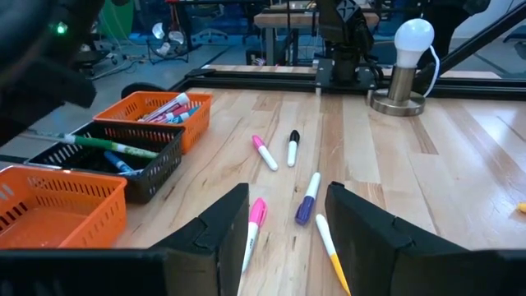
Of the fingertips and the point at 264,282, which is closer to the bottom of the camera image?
the point at 264,282
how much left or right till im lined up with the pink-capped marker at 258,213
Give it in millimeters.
17 millimeters left
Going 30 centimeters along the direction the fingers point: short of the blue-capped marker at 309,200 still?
no
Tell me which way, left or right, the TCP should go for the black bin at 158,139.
left
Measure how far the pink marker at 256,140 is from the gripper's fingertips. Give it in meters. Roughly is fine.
0.30 meters
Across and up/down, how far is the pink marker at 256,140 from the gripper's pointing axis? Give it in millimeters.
23 millimeters left; 69 millimeters down
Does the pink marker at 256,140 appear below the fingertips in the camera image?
no
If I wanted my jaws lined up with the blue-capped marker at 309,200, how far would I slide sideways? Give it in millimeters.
38 millimeters right
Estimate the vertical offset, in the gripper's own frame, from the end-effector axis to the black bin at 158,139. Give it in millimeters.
57 millimeters down
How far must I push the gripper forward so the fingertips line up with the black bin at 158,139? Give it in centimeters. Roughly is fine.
26 centimeters
